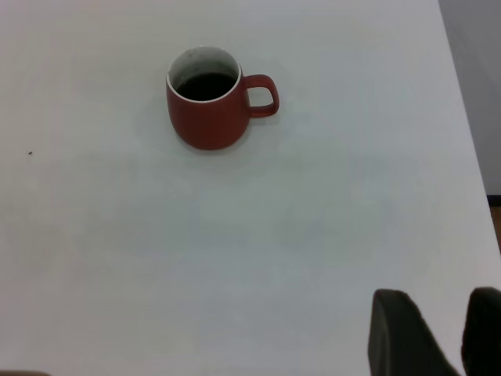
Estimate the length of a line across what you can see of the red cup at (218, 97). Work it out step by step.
Actual size ≈ 11.0 cm
Edge pixels: (185, 51), (243, 132)
Size in the image = sqrt((243 - 185)^2 + (132 - 51)^2) = 100 px
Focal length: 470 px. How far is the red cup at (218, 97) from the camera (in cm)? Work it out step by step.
Distance from the camera = focal length * actual size / size in the image = 470 * 11.0 / 100 = 51.7 cm
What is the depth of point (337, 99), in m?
0.599
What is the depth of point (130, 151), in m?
0.569
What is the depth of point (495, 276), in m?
0.481
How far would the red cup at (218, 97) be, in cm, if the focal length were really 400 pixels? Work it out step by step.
Distance from the camera = focal length * actual size / size in the image = 400 * 11.0 / 100 = 44.0 cm
